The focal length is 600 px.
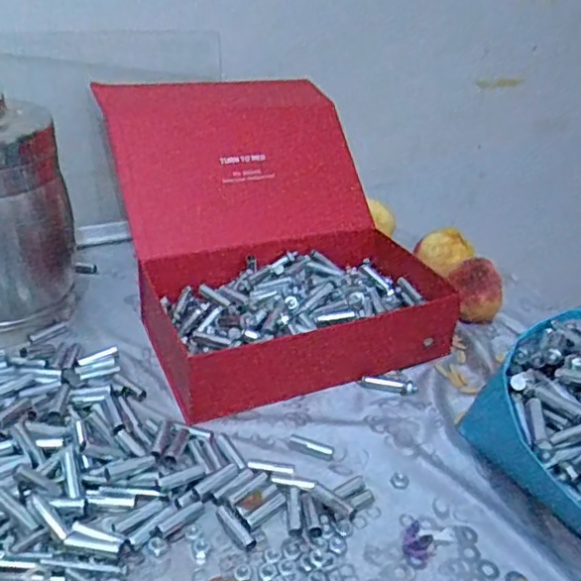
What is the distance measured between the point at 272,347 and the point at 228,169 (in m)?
0.250

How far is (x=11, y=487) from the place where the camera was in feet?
1.425

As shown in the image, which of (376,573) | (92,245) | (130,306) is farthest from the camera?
(92,245)

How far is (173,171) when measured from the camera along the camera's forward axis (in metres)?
0.687

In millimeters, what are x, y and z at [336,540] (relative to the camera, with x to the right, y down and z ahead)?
(34, 187, 450)

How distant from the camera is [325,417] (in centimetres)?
56.4

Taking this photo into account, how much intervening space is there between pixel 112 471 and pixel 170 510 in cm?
5.7

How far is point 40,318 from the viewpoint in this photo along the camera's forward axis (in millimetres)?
661

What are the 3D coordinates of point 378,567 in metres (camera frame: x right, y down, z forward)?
(0.064, 0.202, 0.439)

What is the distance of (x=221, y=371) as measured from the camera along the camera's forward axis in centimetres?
56.4

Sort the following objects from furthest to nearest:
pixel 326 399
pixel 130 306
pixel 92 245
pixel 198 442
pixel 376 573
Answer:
1. pixel 92 245
2. pixel 130 306
3. pixel 326 399
4. pixel 198 442
5. pixel 376 573

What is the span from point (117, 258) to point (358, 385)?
0.375 metres

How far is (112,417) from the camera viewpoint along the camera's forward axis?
51.6 centimetres

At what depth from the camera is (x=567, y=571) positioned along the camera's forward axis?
0.442m

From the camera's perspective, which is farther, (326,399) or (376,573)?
(326,399)

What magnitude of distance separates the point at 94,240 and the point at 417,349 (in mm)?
460

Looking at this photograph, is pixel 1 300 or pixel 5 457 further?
pixel 1 300

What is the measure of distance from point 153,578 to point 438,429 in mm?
280

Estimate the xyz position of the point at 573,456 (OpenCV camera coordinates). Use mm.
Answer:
(200, 118, 426)

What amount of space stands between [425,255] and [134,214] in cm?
35.7

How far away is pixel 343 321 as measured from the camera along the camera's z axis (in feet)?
1.995

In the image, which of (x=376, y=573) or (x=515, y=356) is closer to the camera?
(x=376, y=573)

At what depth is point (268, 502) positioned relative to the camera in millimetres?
468
